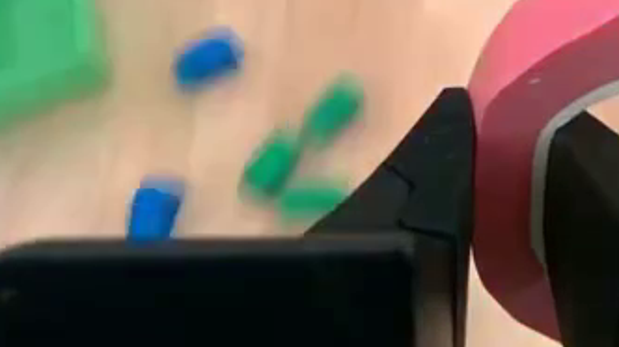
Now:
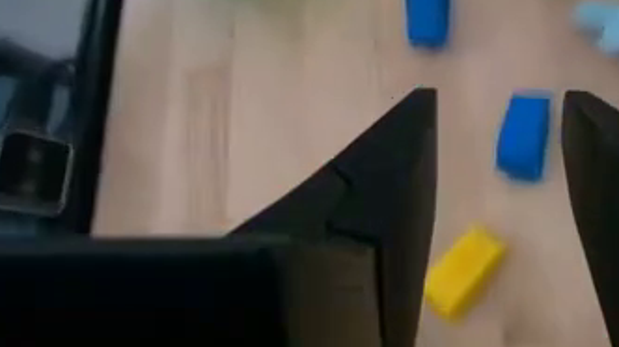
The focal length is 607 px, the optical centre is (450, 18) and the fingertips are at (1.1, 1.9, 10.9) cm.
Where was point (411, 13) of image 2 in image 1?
[135, 220]
